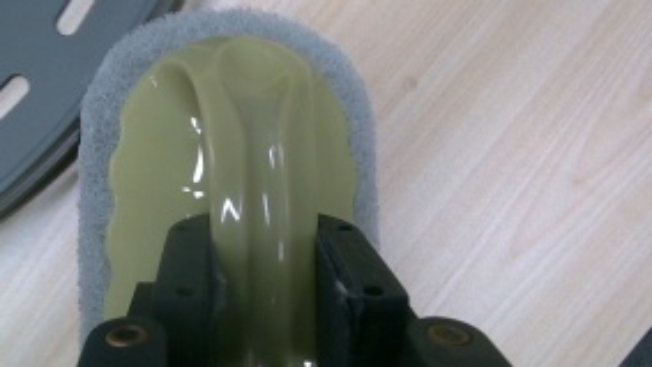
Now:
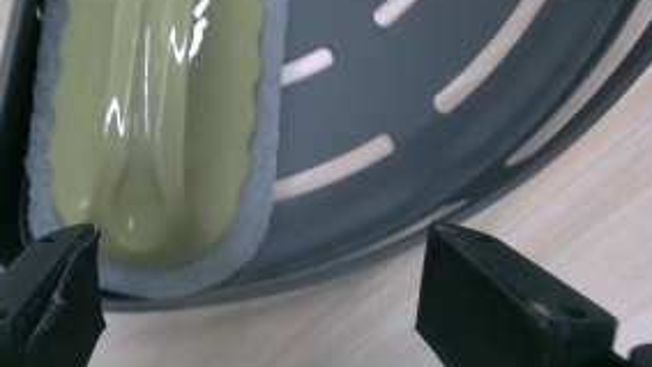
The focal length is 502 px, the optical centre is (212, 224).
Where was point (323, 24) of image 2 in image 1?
out of view
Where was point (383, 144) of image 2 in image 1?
[17, 86]
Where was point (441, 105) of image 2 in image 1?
[65, 26]
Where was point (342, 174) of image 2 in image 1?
out of view
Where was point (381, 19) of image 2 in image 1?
out of view
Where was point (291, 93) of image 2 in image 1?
out of view
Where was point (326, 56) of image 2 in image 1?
out of view
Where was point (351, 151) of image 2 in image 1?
out of view
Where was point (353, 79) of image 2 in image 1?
out of view
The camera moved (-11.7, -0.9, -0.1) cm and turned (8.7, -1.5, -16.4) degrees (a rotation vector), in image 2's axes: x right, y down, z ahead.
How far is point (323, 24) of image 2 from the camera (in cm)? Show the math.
Same point in image 1: out of view, so can't triangulate
Depth ≈ 19.0 cm
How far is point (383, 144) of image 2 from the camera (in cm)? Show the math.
Same point in image 1: (17, 86)
Lens distortion: small
Without the rotation = (17, 86) rotated by (-8.7, 1.5, 16.4) degrees = (73, 120)
Shift in x = 73 − 383 = -310 px
Pixels from centre = 73 − 212 = -139 px
Depth = (focal length × move right − pixels from centre × move ahead) ÷ shift = (502 × (-11.7) − (-139) × (-0.1)) ÷ (-310) = (-5873.4 − 13.9) ÷ (-310) = -5887.3 ÷ (-310) = 19.0 cm
